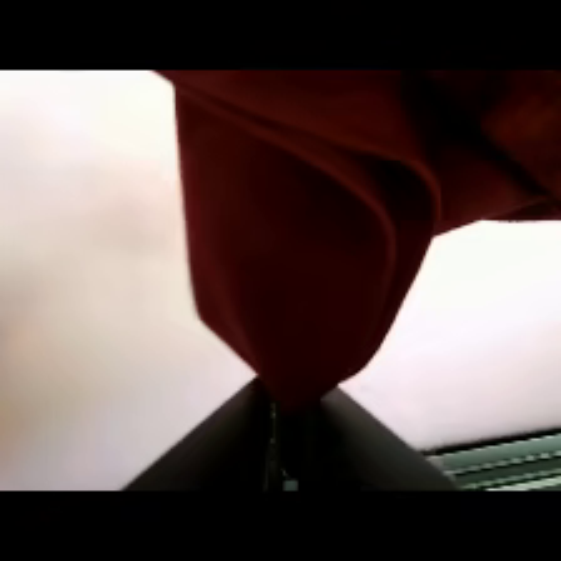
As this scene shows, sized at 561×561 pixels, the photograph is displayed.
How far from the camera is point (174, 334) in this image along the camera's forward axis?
0.170m

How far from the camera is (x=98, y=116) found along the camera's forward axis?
0.441 feet

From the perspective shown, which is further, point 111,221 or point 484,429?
point 484,429

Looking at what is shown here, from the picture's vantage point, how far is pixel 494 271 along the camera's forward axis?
174mm

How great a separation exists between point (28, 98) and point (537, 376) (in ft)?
0.562

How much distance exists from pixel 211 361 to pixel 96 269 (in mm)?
44

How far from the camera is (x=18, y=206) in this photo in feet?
0.475

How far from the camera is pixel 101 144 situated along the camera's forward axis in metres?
0.139

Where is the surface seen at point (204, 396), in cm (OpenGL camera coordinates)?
(-1.8, -3.3, -18.4)

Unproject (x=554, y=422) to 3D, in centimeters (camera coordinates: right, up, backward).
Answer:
(10.2, -4.6, -21.0)

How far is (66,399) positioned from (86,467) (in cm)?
2.9

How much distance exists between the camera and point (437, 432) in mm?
205

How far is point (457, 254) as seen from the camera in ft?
0.554

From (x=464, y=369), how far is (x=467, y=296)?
2.8 cm

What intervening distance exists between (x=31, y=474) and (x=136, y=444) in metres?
0.035

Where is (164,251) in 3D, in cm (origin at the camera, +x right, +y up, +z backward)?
(-2.5, 1.0, -15.6)

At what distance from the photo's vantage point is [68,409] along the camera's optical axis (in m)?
0.180

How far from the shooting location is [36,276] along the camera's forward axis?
15.6 cm
